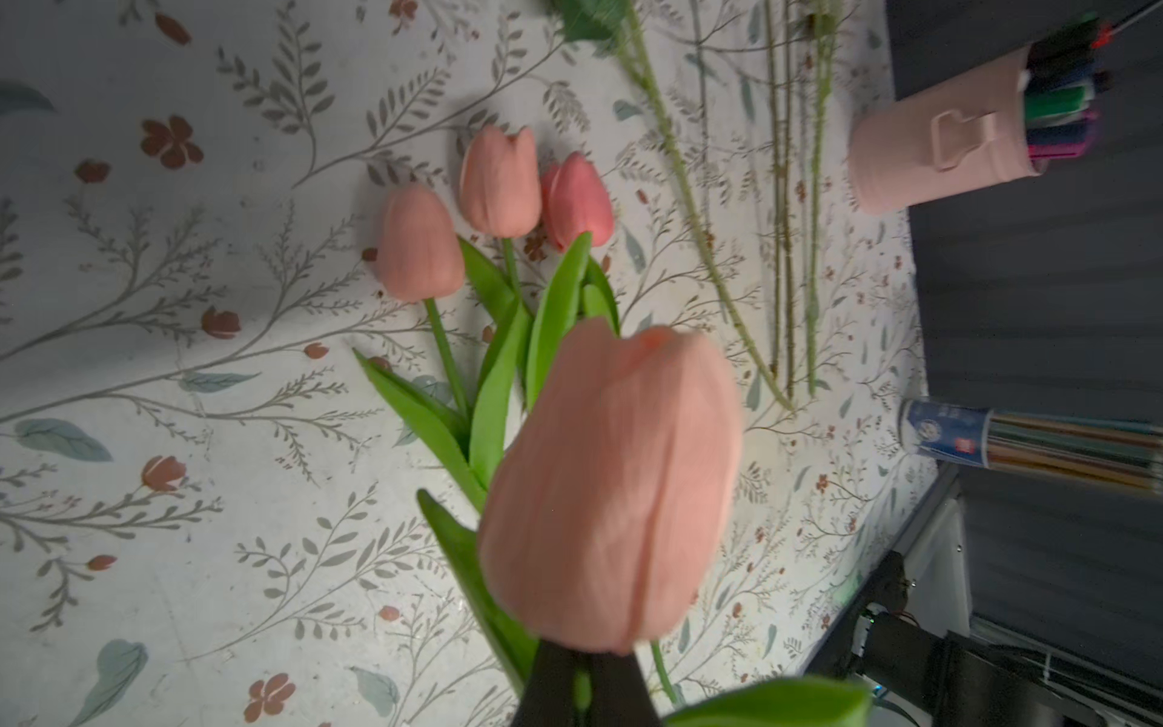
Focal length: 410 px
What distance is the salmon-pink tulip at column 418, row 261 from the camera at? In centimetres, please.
Roughly 15.3 cm from the viewpoint.
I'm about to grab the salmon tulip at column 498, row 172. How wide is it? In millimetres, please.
My estimate is 33 mm.
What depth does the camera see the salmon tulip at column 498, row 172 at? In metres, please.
Close to 0.169 m.
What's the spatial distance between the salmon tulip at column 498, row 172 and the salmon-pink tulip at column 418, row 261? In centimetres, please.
approx 4.9 cm
